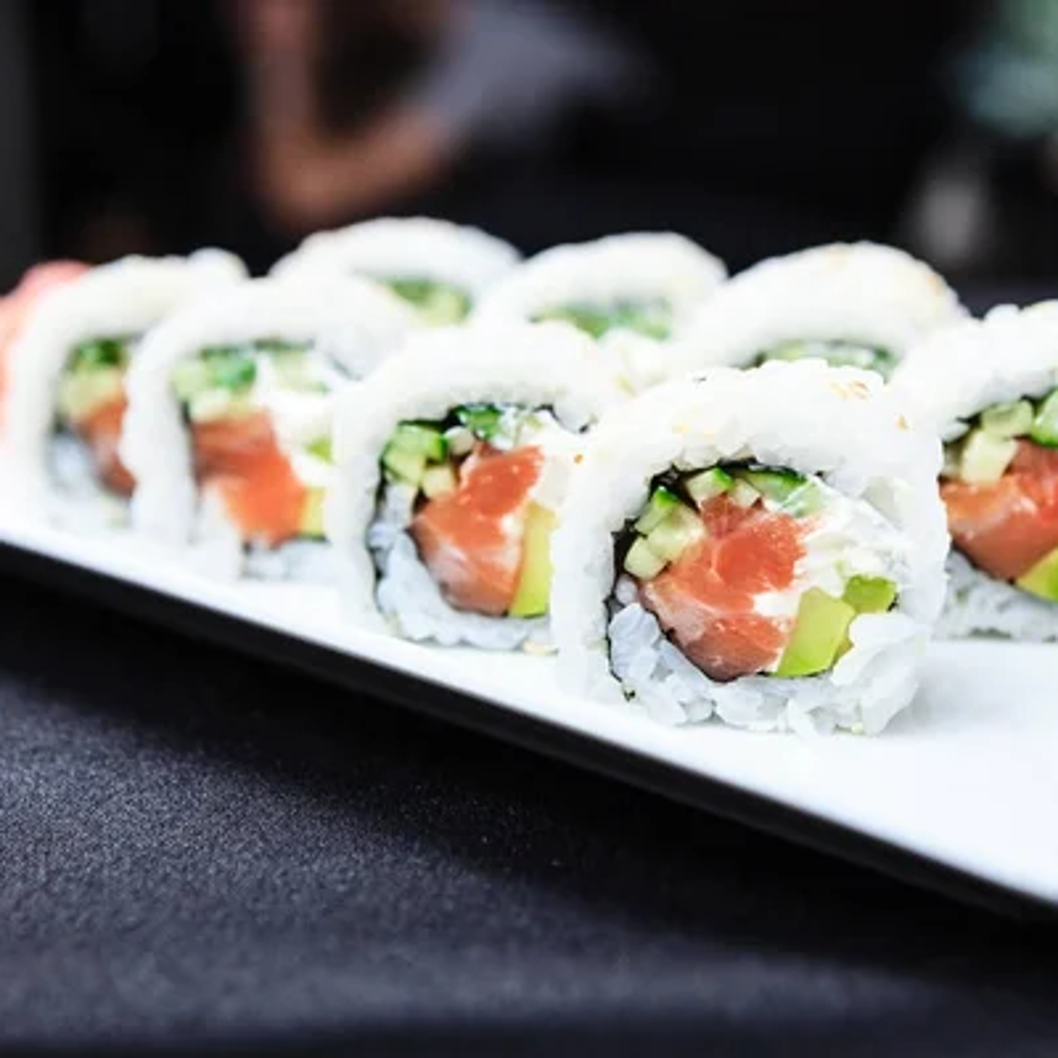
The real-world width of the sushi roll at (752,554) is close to 46 millimeters.
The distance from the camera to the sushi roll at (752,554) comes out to 337 millimeters.
